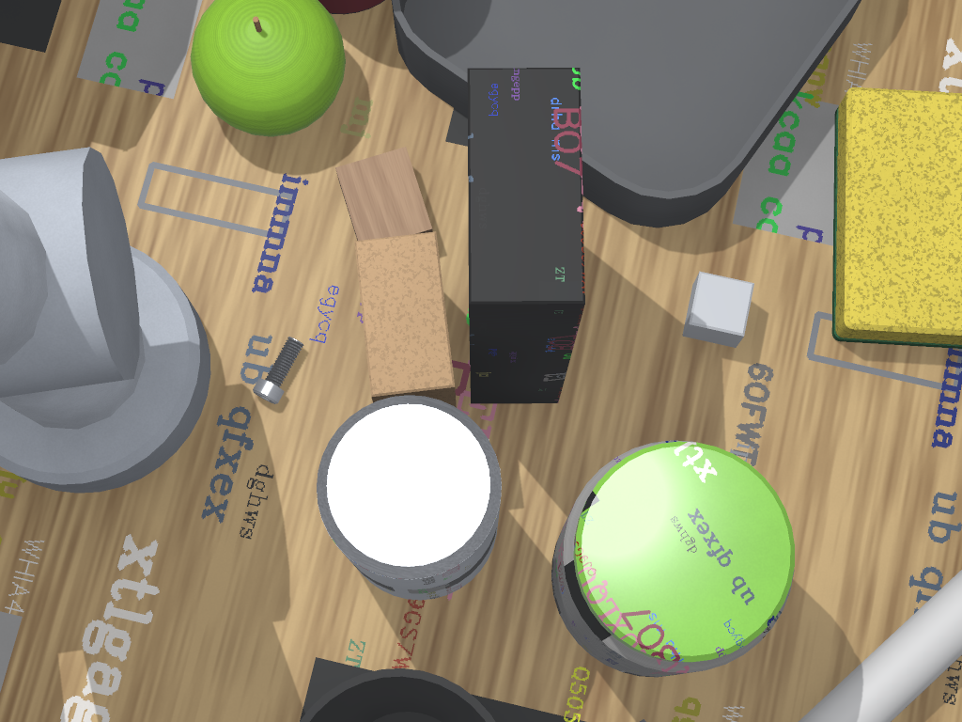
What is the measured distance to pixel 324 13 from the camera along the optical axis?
67.6 centimetres

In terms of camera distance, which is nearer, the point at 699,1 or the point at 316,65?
the point at 316,65

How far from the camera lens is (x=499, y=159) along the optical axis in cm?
52.5

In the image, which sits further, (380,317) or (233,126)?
(233,126)

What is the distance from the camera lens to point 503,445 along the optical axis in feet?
2.241

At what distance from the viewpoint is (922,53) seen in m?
0.723

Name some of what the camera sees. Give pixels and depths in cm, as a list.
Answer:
- block (383, 196): 68.6 cm
- cube (718, 309): 67.2 cm

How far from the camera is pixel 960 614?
0.643m

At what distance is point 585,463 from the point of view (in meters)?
0.682

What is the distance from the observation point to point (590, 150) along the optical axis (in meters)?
0.709

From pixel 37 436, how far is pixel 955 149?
1.347 ft

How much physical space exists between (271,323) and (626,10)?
0.217 metres

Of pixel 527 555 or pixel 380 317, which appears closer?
pixel 380 317

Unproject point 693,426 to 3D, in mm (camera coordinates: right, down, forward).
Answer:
(93, 28, 685)

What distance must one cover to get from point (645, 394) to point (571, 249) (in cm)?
18.2

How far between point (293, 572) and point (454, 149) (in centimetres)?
20.2

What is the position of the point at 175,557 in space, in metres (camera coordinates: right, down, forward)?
(-0.131, 0.084, 0.673)

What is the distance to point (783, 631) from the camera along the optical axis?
0.667 meters
